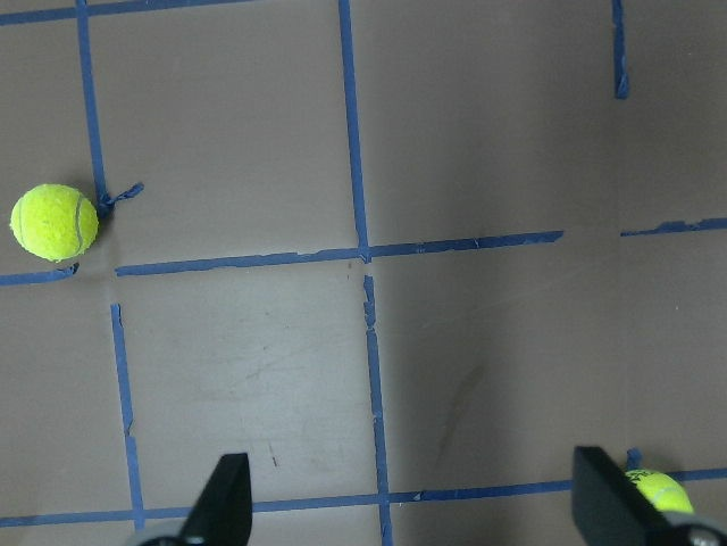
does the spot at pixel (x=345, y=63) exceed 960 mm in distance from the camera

nope

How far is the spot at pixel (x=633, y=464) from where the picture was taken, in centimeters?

I'd say 50 cm.

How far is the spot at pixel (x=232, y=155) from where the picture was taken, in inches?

Its depth is about 19 in.

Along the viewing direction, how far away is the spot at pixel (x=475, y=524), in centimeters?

The spot at pixel (x=475, y=524) sits about 51 cm away.

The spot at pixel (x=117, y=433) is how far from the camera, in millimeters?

I'd estimate 509 mm.

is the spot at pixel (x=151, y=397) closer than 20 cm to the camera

nope

